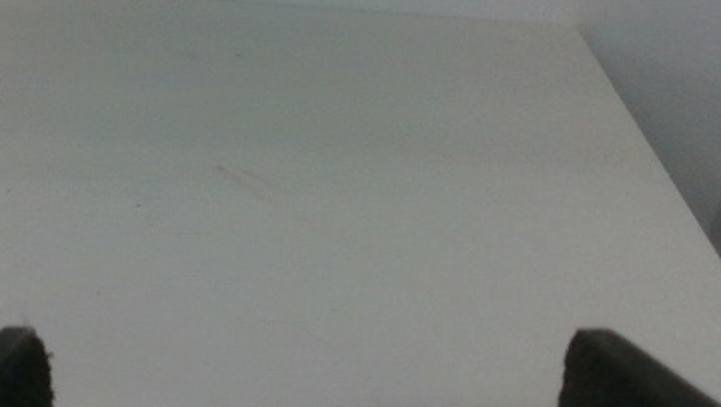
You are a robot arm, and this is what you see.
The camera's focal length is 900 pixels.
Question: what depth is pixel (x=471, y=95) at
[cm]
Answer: I'd say 55.8 centimeters.

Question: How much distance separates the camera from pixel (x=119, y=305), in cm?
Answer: That's 36.5 centimeters.

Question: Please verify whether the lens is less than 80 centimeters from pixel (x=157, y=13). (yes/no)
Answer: yes

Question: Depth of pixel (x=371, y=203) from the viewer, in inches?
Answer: I'd estimate 17.7 inches.

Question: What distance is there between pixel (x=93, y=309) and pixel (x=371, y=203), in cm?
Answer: Roughly 15.0 centimeters in a straight line.

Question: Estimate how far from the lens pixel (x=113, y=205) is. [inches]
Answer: 16.5 inches from the camera.

